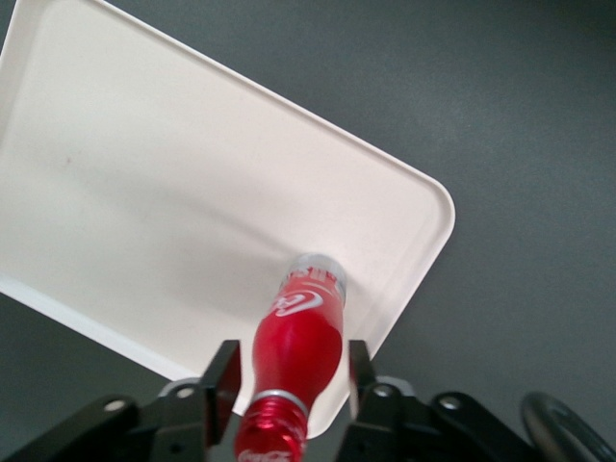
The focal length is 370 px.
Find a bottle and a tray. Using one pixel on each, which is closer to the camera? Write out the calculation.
Bottle: pixel (299, 327), depth: about 16.9 cm
Tray: pixel (145, 192), depth: about 29.8 cm
Comparison: 16.9 < 29.8
Answer: bottle
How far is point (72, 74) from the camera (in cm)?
28.1
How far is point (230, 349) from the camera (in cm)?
14.1
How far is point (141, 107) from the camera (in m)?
0.283
